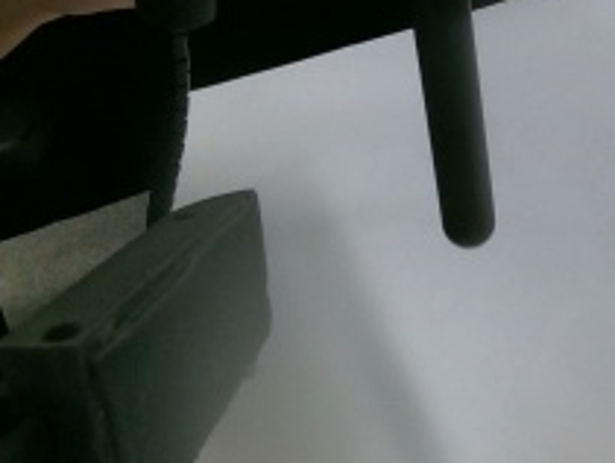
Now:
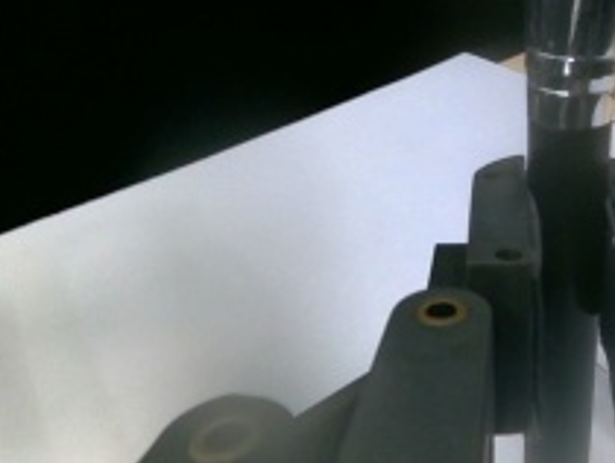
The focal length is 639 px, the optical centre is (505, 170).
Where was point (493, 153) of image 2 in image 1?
out of view
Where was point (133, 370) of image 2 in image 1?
hidden
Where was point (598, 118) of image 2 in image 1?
moved
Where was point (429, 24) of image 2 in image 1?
out of view
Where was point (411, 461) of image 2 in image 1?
on the gripper
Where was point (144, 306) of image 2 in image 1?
hidden
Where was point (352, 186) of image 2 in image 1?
out of view
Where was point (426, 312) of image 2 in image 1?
on the gripper
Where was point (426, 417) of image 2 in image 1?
on the gripper
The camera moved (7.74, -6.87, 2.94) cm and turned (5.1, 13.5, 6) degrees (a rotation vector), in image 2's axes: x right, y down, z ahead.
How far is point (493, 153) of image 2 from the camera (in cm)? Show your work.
Match in image 1: out of view, so can't triangulate
Depth ≈ 43.9 cm
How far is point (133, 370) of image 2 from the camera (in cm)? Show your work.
Match in image 1: hidden, so can't triangulate
Depth ≈ 30.9 cm
